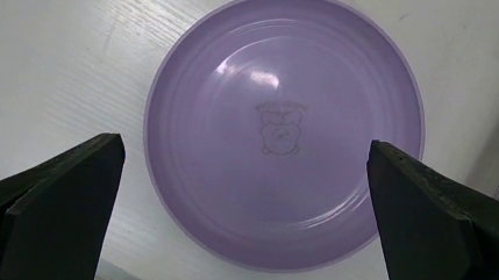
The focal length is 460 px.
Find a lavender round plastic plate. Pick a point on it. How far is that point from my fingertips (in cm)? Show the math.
Where the fingertips would meet: at (241, 148), depth: about 14.9 cm
Lavender round plastic plate: at (272, 98), depth: about 33.9 cm
Ahead = object depth - fingertip depth = 33.9 - 14.9 = 19.0 cm
Right of the fingertips: about 1.5 cm
Down from the fingertips: about -1.6 cm
Distance = sqrt(ahead^2 + right^2 + down^2) = sqrt(19.0^2 + 1.5^2 + (-1.6)^2) = 19.1 cm
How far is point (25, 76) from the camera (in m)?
0.33
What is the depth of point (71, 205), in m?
0.11
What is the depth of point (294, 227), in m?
0.34
